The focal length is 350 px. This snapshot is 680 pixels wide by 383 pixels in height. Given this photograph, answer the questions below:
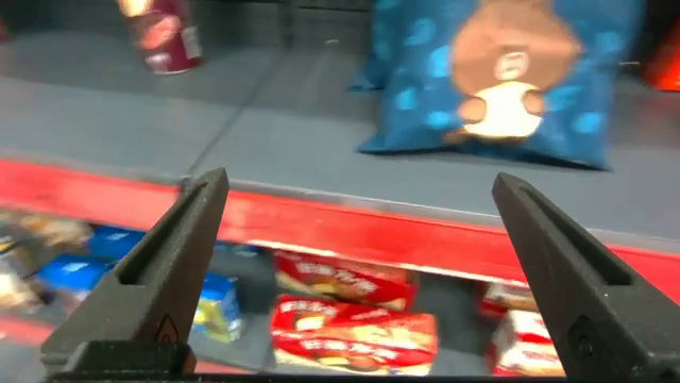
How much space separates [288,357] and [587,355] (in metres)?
0.54

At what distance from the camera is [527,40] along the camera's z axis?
235 mm

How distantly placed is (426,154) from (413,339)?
0.30m

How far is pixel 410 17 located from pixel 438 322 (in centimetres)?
51.4

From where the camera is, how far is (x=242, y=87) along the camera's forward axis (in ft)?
1.32

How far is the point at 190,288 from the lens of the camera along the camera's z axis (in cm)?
9.1

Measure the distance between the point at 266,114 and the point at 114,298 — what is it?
1.004 feet

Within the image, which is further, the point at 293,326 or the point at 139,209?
the point at 293,326

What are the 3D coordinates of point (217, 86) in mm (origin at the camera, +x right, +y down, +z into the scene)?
(-142, -121, 403)

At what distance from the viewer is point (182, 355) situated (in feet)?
0.21

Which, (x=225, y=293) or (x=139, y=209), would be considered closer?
(x=139, y=209)

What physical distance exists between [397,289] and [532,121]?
0.37 m

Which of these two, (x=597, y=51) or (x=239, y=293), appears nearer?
(x=597, y=51)

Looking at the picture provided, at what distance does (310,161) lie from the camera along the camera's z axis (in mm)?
300

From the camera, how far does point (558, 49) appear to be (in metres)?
0.24

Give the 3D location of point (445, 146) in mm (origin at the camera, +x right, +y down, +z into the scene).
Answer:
(86, -36, 280)

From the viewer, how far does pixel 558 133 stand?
258 millimetres

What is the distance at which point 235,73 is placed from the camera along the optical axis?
0.43 meters

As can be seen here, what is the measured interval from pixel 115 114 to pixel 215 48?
18.1 cm

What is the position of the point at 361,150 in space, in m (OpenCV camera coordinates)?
(0.020, -0.035, 0.306)

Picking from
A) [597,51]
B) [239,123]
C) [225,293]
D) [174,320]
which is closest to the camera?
[174,320]

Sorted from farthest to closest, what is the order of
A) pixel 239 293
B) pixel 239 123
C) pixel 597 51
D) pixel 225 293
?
1. pixel 239 293
2. pixel 225 293
3. pixel 239 123
4. pixel 597 51

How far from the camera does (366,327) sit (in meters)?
0.49
